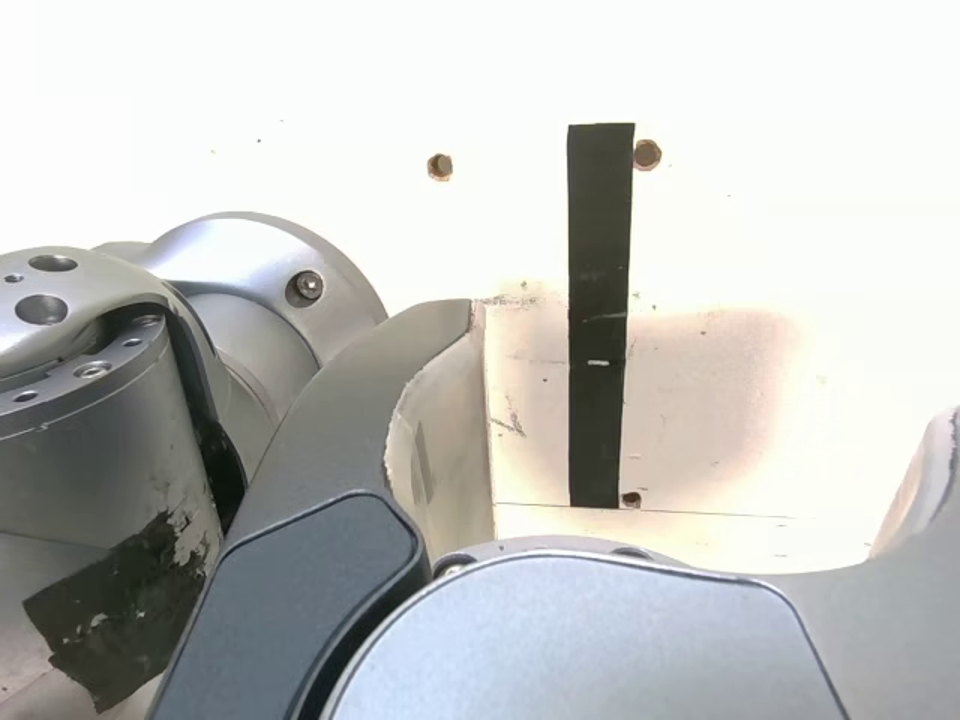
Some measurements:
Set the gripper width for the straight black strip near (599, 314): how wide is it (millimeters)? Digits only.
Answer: 18
